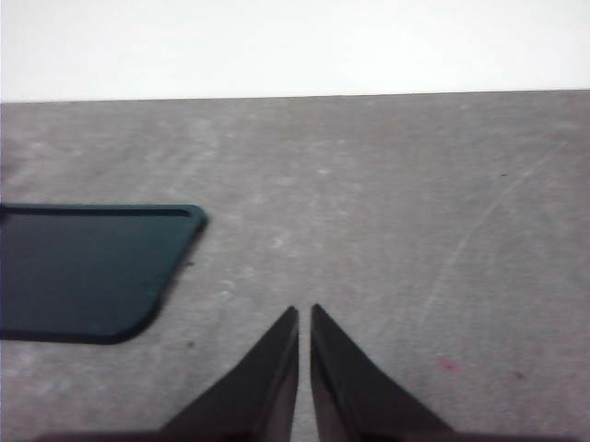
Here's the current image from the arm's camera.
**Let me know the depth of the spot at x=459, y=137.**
around 20.5 inches

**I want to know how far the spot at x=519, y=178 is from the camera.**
around 16.7 inches

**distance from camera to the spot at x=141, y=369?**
around 10.1 inches

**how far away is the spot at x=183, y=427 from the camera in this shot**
around 2.6 inches

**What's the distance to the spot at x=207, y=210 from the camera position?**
around 16.1 inches

